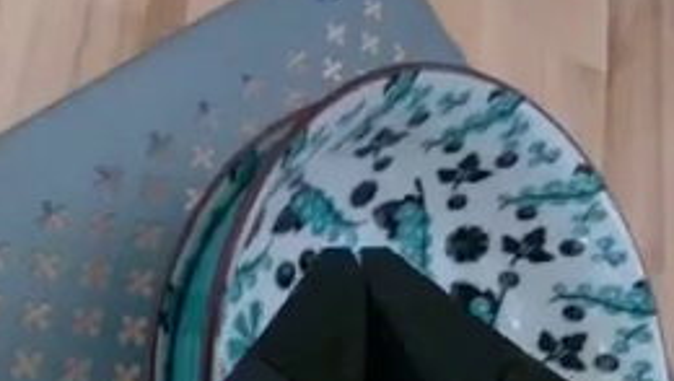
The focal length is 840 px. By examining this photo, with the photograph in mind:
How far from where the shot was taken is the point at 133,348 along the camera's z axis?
7.78 inches

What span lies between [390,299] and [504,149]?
105mm

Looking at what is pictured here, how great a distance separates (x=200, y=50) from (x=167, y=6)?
0.175 m

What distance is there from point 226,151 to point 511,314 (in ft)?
0.269

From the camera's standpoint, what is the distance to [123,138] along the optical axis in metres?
0.205

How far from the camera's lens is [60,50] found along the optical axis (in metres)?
0.354

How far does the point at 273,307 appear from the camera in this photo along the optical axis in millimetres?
186

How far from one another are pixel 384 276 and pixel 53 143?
0.126 m

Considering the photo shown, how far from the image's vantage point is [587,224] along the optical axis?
0.636 feet

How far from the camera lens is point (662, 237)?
0.504 metres

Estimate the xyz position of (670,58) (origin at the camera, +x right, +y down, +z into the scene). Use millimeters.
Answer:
(210, -84, 541)

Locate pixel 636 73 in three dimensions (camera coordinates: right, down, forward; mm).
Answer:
(183, -72, 523)

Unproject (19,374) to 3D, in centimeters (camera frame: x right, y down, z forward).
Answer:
(-7.1, 4.1, 18.4)

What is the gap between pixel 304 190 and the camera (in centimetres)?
18.2

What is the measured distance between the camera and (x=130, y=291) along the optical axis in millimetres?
200

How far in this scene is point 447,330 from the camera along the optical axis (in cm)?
8.2

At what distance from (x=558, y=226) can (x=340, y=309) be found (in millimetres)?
121

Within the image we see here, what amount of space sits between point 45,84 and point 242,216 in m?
0.244
